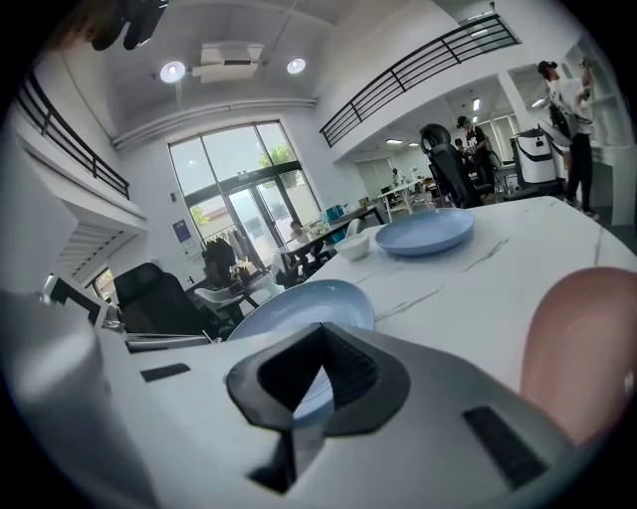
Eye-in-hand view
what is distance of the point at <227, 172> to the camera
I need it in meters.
3.297 meters
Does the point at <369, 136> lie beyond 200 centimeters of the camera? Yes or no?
yes
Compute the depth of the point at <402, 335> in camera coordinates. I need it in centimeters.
15.3 centimeters
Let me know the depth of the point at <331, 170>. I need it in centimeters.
490.8 centimeters
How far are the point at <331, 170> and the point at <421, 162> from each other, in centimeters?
389.0 centimeters
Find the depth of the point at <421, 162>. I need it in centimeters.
508.4 centimeters
